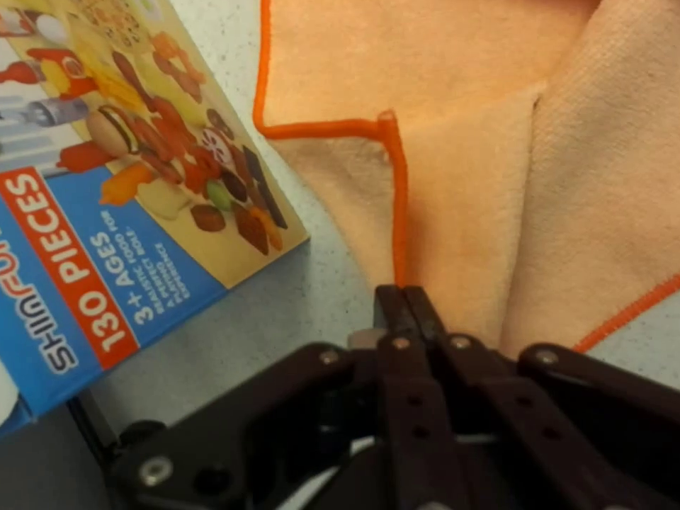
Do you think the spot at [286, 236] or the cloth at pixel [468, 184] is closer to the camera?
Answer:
The cloth at pixel [468, 184]
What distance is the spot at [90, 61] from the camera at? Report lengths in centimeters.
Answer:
19.8 cm
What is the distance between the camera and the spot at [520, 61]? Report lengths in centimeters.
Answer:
20.3 cm
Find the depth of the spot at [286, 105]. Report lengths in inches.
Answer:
9.7 in
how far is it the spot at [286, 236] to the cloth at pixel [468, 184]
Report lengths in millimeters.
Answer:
94 mm
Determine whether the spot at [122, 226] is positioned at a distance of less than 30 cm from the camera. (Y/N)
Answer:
Y
